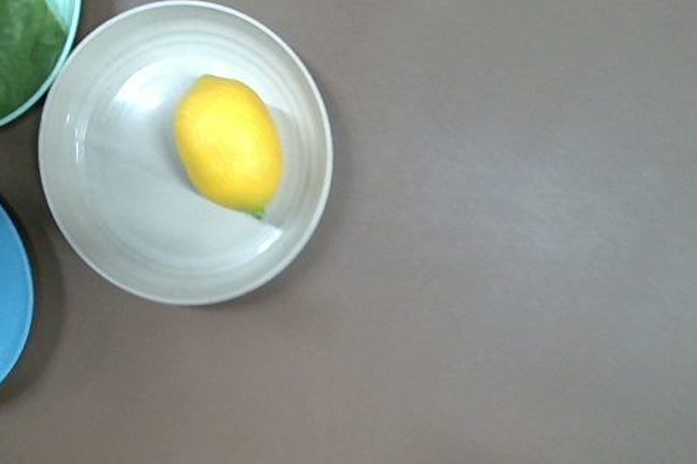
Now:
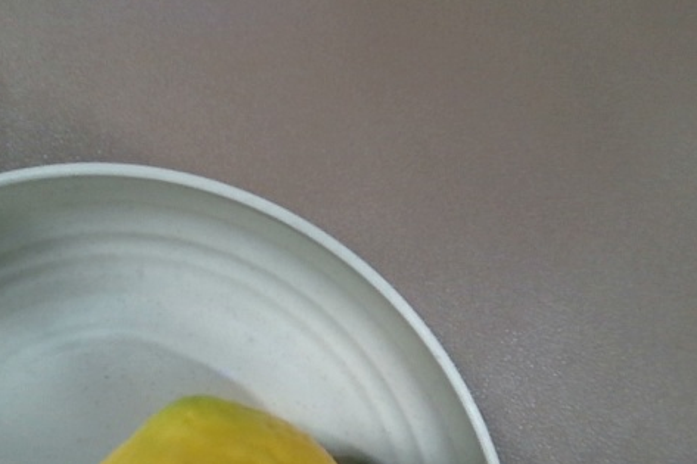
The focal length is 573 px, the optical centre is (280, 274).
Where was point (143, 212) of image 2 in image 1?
[183, 20]
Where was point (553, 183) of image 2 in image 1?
out of view
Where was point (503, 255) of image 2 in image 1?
[329, 22]
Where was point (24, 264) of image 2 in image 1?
[142, 47]
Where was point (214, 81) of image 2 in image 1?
out of view
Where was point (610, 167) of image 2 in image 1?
out of view
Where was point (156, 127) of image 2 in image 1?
out of view
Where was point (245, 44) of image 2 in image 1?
out of view
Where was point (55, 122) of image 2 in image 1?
out of view
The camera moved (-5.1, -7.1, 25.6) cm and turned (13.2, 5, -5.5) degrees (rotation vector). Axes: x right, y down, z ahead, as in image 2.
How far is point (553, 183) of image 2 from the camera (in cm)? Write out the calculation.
In image 1: out of view, so can't triangulate
Estimated depth ≈ 15.9 cm
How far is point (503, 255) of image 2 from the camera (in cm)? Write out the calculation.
In image 1: (329, 22)
Lens distortion: small
Without the rotation = (329, 22) rotated by (-13.2, -5, 5.5) degrees = (293, 171)
Parallax in x = 293 - 503 = -210 px
Pixels from centre = 293 - 280 = 13 px
Depth = (focal length * move right - pixels from centre * move ahead) / parallax = (573 * (-5.1) - 13 * 25.6) / (-210) = (-2922.3 - 332.8) / (-210) = -3255.1 / (-210) = 15.5 cm
